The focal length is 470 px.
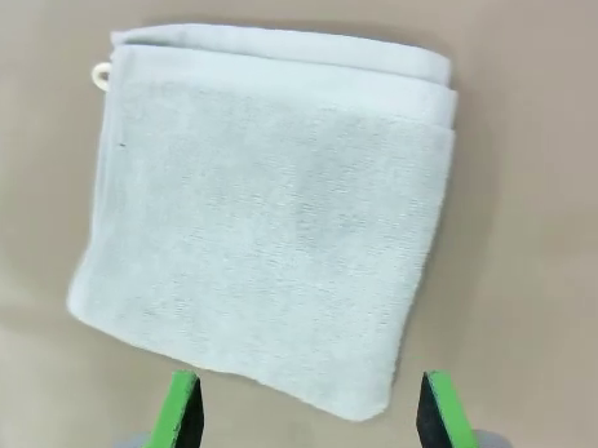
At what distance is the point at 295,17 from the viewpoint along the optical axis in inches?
8.92

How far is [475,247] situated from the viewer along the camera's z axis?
0.220m

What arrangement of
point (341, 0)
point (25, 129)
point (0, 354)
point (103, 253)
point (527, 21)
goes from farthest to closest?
point (0, 354), point (25, 129), point (103, 253), point (341, 0), point (527, 21)

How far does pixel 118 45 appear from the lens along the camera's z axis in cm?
24.5

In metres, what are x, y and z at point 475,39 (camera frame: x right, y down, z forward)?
(0.085, -0.091, 0.205)

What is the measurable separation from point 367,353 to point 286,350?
1.66 inches

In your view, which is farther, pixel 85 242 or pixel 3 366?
pixel 3 366

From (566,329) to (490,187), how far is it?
86 mm

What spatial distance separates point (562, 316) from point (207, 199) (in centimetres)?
19.4

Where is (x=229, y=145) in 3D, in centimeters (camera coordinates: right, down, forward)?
(-3.5, -4.0, 23.2)

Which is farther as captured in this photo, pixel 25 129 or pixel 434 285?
pixel 25 129

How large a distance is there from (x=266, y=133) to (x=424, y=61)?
82mm

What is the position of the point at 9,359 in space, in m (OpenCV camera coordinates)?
(-0.241, 0.107, 0.325)

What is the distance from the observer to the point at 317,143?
217 mm

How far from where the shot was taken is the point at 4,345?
32.4cm

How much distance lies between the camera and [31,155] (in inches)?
11.25

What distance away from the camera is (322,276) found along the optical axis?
0.223m

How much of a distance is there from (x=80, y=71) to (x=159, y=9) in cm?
6.6

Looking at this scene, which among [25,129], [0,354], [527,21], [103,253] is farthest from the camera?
[0,354]

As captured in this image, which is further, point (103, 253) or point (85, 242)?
point (85, 242)

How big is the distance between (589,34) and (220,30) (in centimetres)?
18.7

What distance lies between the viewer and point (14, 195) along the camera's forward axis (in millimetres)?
295

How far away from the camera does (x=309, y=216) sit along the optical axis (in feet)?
0.732
